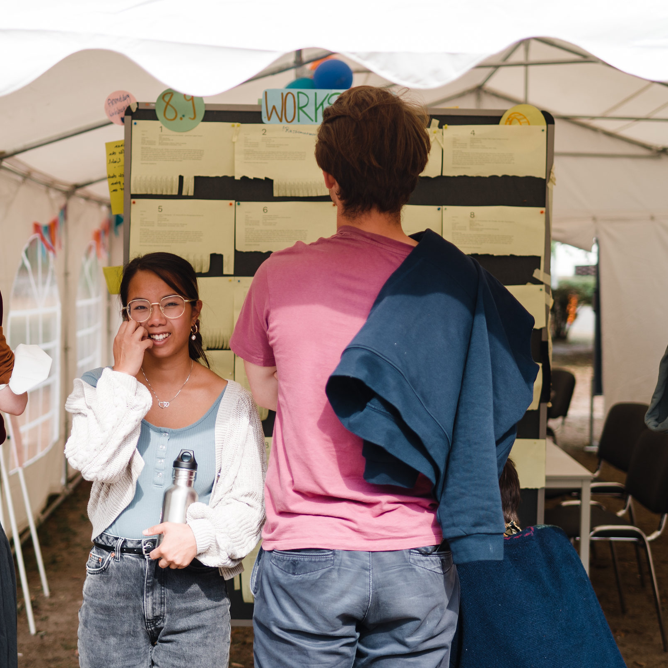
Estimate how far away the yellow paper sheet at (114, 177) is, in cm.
240.6
